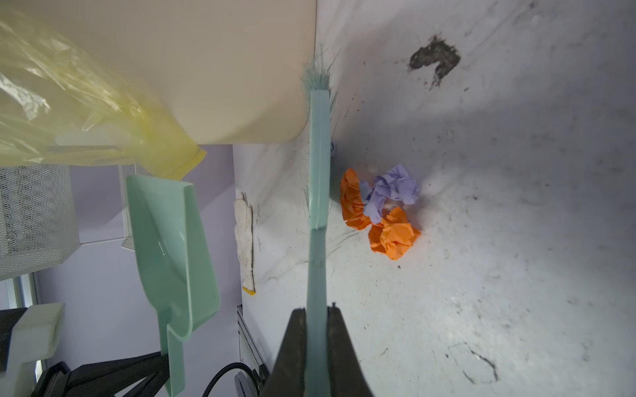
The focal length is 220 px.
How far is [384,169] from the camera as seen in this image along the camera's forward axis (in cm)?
17.1

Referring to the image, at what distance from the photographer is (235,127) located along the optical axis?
217 millimetres

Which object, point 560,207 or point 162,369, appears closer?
point 560,207

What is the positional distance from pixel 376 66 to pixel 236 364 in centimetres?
58.4

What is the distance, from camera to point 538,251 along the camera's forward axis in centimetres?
10.2

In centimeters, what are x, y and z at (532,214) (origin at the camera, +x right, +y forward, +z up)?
(10.1, 10.3, -1.0)

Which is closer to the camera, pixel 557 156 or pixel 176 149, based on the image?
pixel 557 156

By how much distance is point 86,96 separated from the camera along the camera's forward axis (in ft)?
0.477

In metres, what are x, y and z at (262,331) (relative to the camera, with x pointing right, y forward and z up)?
(-0.107, 0.467, -0.275)

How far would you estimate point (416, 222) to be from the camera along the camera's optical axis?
15.2 centimetres

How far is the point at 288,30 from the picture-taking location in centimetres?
21.4

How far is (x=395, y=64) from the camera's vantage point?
15.8cm

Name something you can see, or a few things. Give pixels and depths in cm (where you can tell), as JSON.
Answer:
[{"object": "paper scraps", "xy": [378, 208], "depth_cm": 15.8}, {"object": "brush", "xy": [318, 154]}]

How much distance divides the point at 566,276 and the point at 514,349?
4.4cm

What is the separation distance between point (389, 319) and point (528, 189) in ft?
0.420

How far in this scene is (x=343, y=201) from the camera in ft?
0.630

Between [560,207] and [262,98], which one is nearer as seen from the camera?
[560,207]

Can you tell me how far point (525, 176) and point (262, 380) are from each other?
0.548 meters
